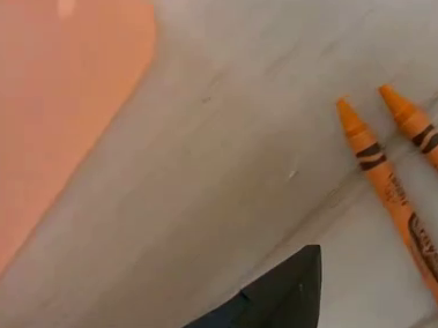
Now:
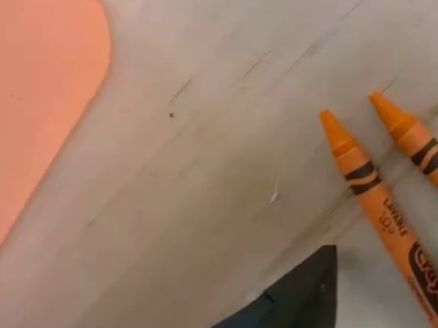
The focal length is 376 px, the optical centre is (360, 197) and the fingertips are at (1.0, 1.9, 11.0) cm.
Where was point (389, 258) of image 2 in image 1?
[391, 224]
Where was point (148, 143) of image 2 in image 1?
[183, 125]
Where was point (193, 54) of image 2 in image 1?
[228, 48]
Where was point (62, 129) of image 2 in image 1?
[107, 112]
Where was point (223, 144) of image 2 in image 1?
[250, 127]
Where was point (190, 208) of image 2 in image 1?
[216, 183]
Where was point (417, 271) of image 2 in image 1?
[414, 237]
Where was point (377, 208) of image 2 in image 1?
[382, 181]
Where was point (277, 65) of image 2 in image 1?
[300, 60]
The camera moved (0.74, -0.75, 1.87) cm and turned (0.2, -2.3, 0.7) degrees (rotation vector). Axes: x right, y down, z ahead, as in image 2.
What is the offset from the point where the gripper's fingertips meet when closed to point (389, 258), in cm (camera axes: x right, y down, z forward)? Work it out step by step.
Same point in image 1: (391, 224)
Lens distortion: small
Without the rotation = (391, 224) rotated by (-0.2, 2.3, -0.7) degrees = (407, 225)
Parallax in y = 225 - 258 = -33 px
Pixels from centre = 225 - 197 = 28 px
Depth = (focal length * move down - pixels from centre * move ahead) / parallax = (376 * (-0.75) - 28 * 1.87) / (-33) = (-282 - 52.36) / (-33) = -334.36 / (-33) = 10.1 cm
Right of the camera = (x - centre x) * depth / focal length = (389 - 360) * 10.1 / 376 = 0.8 cm
Down from the camera = (y - centre y) * depth / focal length = (258 - 197) * 10.1 / 376 = 1.6 cm
Offset = (right, down, depth) - fingertips = (0.8, 1.6, 10.1) - (1.0, 1.9, 11.0) = (-0.2, -0.3, -0.9) cm
Between the fingers? yes
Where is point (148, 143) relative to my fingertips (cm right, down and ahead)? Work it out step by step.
Same point in image 1: (183, 125)
Lens distortion: small
Without the rotation = (183, 125) rotated by (-0.2, 2.3, -0.7) degrees = (200, 130)
Parallax in x = 200 - 148 = 52 px
Pixels from centre = 200 - 360 = -160 px
Depth = (focal length * move right - pixels from centre * move ahead) / parallax = (376 * 0.74 - (-160) * 1.87) / 52 = (278.24 - (-299.2)) / 52 = 577.44 / 52 = 11.1 cm
Right of the camera = (x - centre x) * depth / focal length = (148 - 360) * 11.1 / 376 = -6.3 cm
Down from the camera = (y - centre y) * depth / focal length = (143 - 197) * 11.1 / 376 = -1.6 cm
Offset = (right, down, depth) - fingertips = (-6.3, -1.6, 11.1) - (1.0, 1.9, 11.0) = (-7.3, -3.5, 0.1) cm
Between the fingers? no
